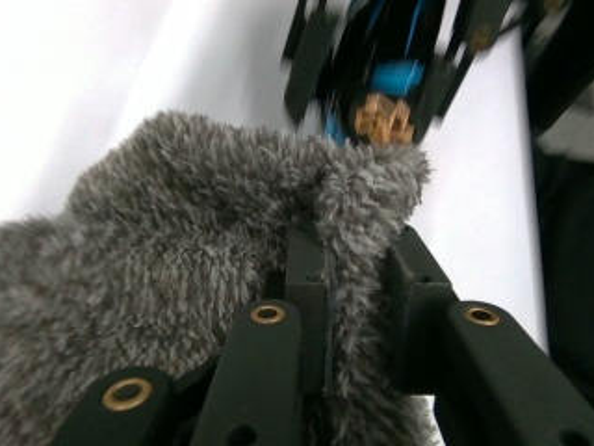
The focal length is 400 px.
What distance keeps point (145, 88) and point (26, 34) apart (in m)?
0.055

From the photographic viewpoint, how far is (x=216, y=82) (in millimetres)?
190

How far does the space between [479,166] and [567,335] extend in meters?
0.132

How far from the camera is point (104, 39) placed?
0.187m

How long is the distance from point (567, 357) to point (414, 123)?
8.74 inches

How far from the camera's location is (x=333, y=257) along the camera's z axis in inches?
3.47

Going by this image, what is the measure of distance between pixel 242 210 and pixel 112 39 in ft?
0.419

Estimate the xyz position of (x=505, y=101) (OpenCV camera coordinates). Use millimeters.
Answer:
(119, -69, 223)

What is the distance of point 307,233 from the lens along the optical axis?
9.8 centimetres

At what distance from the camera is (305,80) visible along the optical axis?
11.2cm

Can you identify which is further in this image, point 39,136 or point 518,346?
point 39,136

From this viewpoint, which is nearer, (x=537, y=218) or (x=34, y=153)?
(x=34, y=153)

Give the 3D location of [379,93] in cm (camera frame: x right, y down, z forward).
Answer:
(2.1, -3.2, 9.9)

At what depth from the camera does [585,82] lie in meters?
0.415

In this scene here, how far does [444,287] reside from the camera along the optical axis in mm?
75

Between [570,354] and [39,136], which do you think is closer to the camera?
[39,136]

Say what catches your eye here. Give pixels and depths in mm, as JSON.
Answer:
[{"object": "fur", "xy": [151, 242], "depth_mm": 122}]

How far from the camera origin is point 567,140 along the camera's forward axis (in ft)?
3.812
